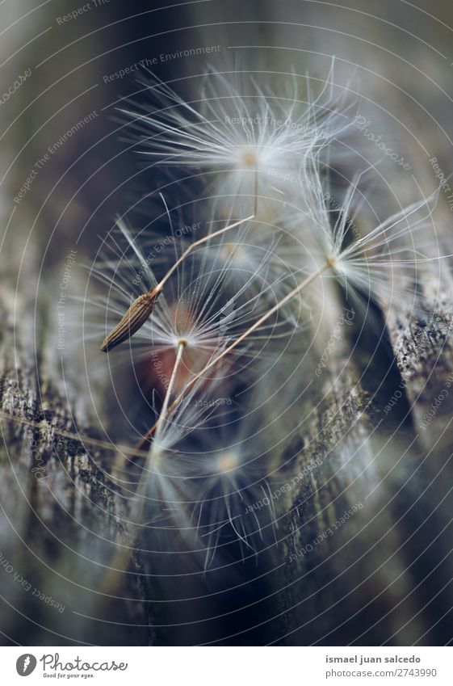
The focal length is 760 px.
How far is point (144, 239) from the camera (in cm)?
4.0
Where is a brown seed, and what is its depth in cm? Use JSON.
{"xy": [132, 319], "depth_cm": 4.0}
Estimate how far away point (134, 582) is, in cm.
4.0
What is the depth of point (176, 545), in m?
0.040
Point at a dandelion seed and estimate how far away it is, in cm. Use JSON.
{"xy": [237, 132], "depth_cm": 4.0}
